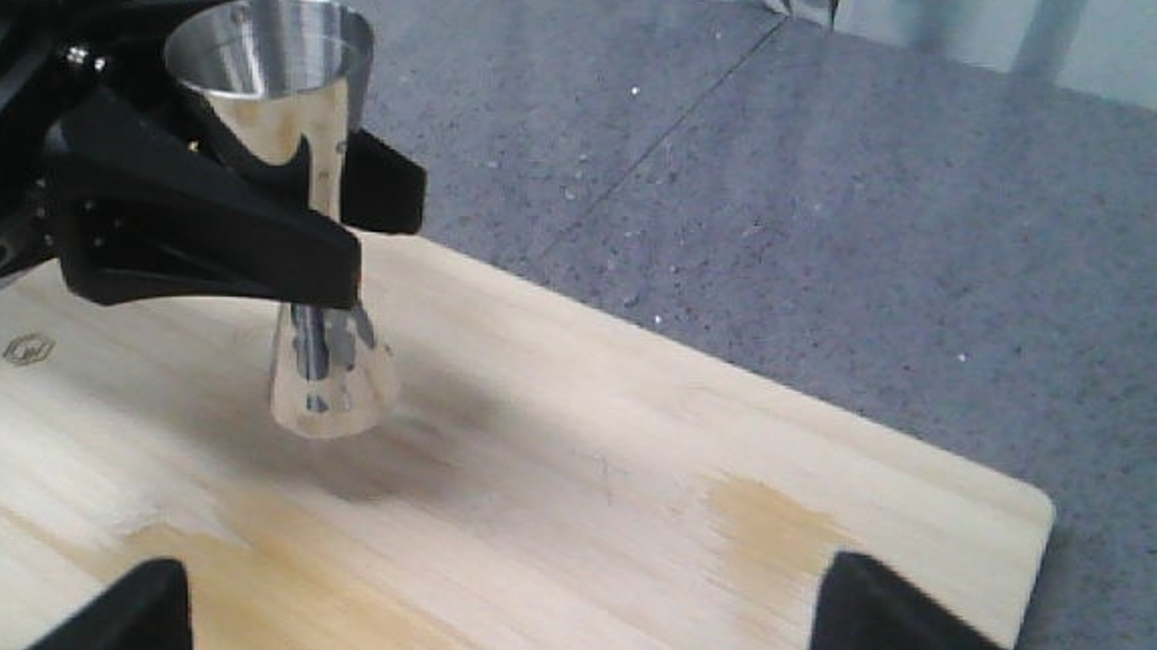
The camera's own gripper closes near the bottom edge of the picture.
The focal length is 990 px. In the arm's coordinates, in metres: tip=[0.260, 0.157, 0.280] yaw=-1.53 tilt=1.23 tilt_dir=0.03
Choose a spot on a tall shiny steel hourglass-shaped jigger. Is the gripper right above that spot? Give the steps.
Tall shiny steel hourglass-shaped jigger: pixel (293, 156)
Spot straight below the gripper: below the image
Gap right in the image ≈ -0.048 m
Gap up in the image ≈ 0.130 m
Image right, in the arm's axes = (cos(yaw), sin(yaw)) = (cos(-1.53), sin(-1.53)) = (0.041, -0.999)
Image up, in the arm's axes = (-sin(yaw), cos(yaw)) = (0.999, 0.041)
Move = gap right × image right + gap up × image up = -0.048 × (0.041, -0.999) + 0.130 × (0.999, 0.041) = (0.128, 0.053) m
Goal = tip + move = (0.260, 0.157) + (0.128, 0.053) = (0.388, 0.210) m
Distance to move = √(0.128² + 0.053²) = 0.139 m
Lined up (within 0.02 m)? 0.139 ≥ 0.02, so no
